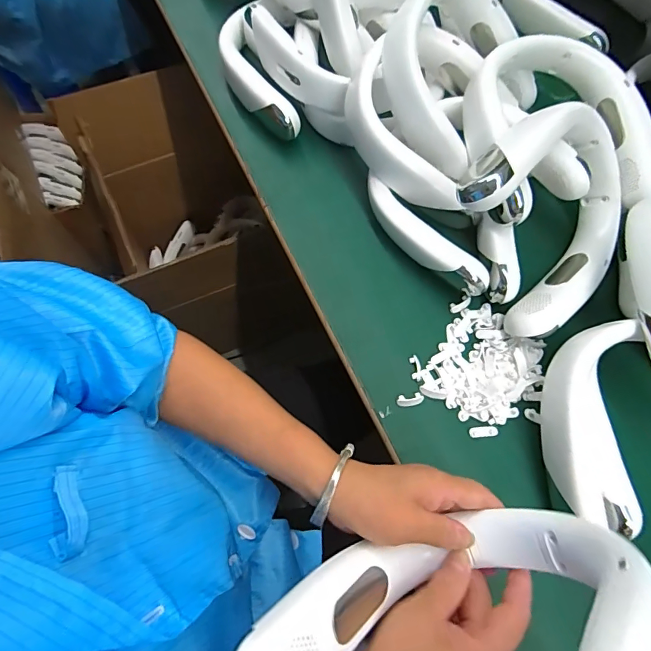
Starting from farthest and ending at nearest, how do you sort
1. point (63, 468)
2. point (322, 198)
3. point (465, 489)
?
point (322, 198) → point (465, 489) → point (63, 468)

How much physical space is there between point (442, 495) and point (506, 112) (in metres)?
0.415

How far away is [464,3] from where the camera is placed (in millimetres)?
479

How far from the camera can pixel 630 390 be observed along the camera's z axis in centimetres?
45.7

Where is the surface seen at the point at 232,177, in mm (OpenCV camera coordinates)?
(-233, -373, 1089)

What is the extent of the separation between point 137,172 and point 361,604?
1001mm

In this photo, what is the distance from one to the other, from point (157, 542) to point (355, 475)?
138mm

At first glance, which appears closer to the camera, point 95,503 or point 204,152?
point 95,503

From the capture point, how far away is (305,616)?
0.252 m

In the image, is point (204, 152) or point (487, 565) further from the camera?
point (204, 152)

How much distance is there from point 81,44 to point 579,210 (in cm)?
114.8

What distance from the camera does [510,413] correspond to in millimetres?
444

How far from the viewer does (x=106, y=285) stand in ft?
1.083

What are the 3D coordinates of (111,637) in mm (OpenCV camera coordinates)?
(-93, 135, 188)

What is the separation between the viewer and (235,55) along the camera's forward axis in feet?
1.767

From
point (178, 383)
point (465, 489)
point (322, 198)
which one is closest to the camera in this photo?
point (465, 489)

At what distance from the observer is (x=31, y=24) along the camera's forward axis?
0.953m

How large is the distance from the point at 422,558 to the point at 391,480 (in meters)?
0.069

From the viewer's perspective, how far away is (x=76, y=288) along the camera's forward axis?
1.050 ft

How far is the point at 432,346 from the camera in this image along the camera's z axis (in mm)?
465

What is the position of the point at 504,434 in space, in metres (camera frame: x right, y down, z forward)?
(0.182, 0.111, 0.440)

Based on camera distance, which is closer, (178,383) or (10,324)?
(10,324)

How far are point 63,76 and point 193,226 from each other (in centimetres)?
47.8
